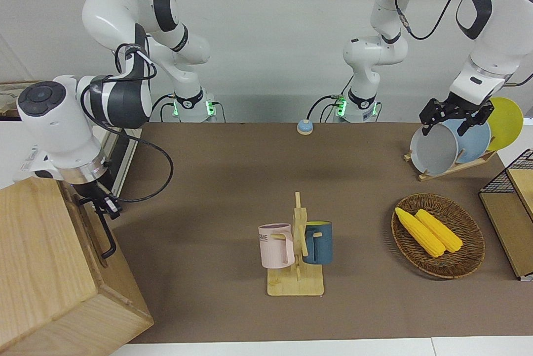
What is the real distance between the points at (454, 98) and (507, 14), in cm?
18.2
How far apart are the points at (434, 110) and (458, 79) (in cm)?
10.2
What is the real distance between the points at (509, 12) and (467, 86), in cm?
12.9
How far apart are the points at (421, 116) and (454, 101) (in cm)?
8.1
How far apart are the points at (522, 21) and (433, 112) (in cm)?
23.0
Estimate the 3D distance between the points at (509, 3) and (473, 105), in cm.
19.7
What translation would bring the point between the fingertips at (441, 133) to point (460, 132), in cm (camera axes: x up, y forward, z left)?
0.0, -1.0, -4.4
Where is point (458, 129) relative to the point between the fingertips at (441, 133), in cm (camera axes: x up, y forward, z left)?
0.9, -0.1, -4.4
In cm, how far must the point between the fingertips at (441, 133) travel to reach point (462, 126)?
4.9
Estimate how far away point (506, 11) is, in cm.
51.1
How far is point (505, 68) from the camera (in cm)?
56.0
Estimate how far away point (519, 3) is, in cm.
48.9
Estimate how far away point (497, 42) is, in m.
0.536
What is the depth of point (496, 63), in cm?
55.9
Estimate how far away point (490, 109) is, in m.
0.688
